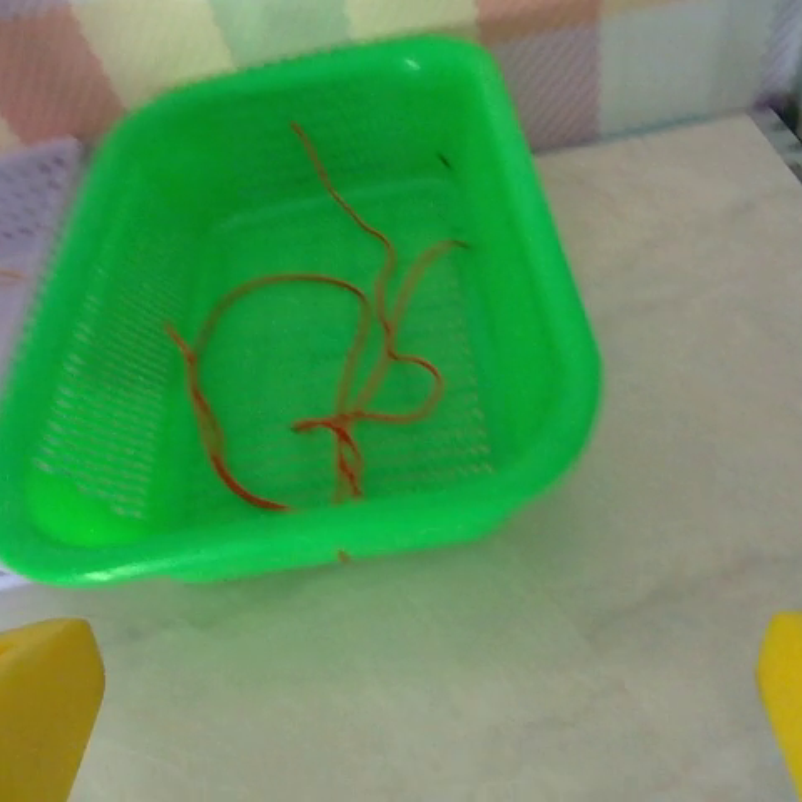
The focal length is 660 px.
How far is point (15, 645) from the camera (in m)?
0.08
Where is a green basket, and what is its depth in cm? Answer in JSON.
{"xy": [550, 335], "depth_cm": 27.4}
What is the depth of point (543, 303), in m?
0.28
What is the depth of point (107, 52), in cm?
44.9
